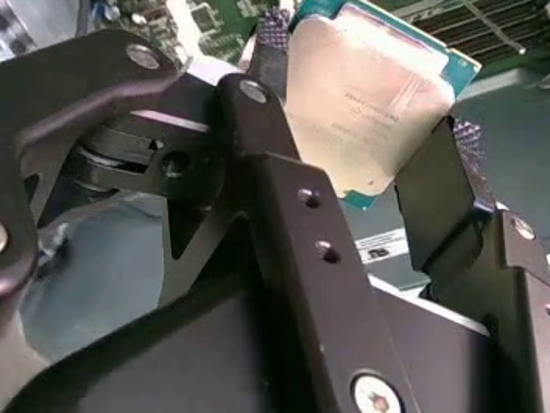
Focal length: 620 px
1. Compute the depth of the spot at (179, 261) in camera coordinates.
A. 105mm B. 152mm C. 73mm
A.
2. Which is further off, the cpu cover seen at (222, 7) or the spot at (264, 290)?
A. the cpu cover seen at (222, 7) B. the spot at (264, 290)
A.
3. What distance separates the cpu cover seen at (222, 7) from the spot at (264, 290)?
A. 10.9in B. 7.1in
A.
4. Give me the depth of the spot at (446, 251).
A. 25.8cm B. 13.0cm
B.
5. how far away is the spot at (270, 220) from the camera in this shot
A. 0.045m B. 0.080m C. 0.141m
B.
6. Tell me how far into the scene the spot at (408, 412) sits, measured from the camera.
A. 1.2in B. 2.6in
B.
